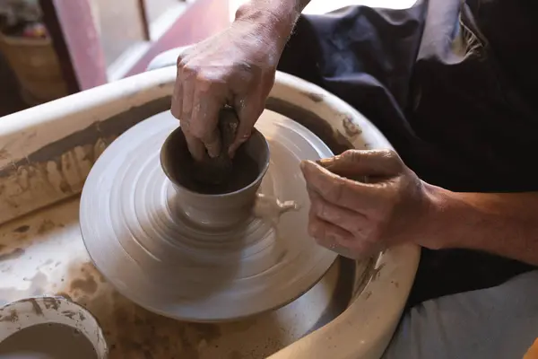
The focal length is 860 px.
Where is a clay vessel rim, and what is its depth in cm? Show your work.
Position in the image: (219, 194)
Endpoints: (162, 170), (267, 169)
Apparent size = √((267 − 162)² + (170 − 169)²) = 105 px
Actual size ≈ 12.0 cm
Distance from the camera = focal length × actual size ÷ apparent size = 860 × 12.0 ÷ 105 = 98.3 cm
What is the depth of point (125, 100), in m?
1.146
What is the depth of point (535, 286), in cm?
95.8
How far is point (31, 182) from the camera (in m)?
1.126
